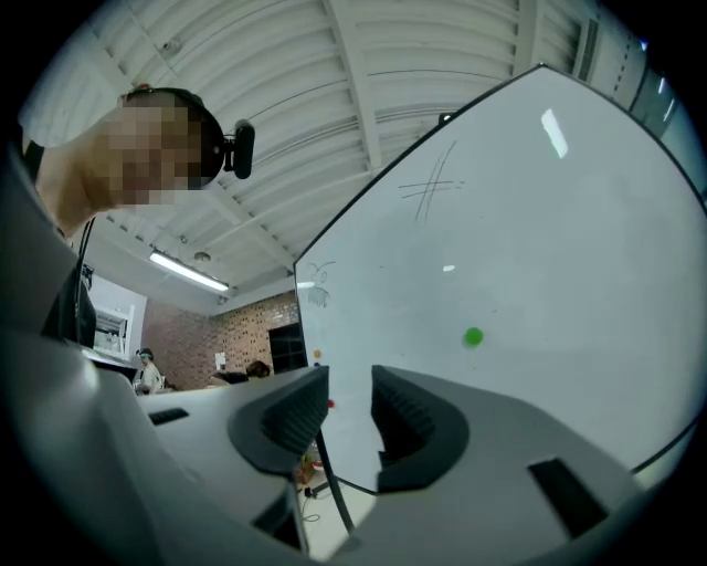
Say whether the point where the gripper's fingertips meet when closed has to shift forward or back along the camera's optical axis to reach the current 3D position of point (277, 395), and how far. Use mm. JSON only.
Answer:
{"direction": "back", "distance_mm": 47}

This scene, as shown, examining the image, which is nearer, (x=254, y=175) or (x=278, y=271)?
(x=254, y=175)

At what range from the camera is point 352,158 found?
1.44 meters

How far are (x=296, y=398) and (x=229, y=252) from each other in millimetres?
2822

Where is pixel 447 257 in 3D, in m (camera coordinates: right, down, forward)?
(0.184, -0.048, 0.301)

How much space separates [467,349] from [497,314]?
80 millimetres

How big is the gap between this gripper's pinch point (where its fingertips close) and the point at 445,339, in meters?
0.26

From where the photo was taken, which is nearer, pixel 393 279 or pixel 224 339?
pixel 393 279

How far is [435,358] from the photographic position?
0.29 meters

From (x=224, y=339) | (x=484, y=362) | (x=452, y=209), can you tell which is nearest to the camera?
(x=484, y=362)

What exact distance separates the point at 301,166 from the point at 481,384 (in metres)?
1.90

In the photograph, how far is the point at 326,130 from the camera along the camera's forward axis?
114.5 centimetres

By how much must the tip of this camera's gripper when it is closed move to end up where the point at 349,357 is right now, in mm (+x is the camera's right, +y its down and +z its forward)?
(-5, 159, 332)

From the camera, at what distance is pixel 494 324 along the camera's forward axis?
0.23 m

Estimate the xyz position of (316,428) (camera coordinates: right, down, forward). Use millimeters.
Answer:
(-22, 87, 79)

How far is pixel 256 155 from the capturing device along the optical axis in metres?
1.17

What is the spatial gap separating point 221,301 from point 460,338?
14.180ft

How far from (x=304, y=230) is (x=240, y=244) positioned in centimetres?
96.6

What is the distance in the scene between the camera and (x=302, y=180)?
153.9 cm

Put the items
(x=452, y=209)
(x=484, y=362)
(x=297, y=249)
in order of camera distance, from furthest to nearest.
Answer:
(x=297, y=249) > (x=452, y=209) > (x=484, y=362)

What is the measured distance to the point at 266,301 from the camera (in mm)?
2845

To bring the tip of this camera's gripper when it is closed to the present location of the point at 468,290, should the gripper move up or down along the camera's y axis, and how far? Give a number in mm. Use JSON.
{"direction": "up", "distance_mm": 37}

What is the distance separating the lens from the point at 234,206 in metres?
1.51

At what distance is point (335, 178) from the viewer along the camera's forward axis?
1.60 meters

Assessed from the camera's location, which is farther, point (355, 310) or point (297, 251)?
point (297, 251)

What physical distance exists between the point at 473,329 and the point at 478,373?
7.8 centimetres

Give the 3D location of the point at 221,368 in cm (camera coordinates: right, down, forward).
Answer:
(-270.2, 178.6, 264.5)
